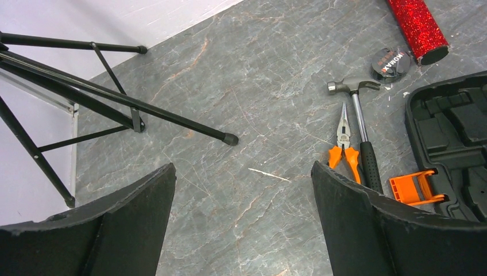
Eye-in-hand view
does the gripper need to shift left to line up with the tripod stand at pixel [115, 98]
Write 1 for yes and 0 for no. 1
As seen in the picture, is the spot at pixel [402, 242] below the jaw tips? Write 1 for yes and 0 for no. 1
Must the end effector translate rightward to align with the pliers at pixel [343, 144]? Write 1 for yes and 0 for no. 1
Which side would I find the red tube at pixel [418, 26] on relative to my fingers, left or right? right
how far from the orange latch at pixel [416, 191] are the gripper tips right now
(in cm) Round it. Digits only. 26
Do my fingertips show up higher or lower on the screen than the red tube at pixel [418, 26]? lower
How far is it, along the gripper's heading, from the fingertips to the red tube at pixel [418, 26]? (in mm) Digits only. 270
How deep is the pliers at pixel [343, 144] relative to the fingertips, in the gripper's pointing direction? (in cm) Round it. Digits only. 13
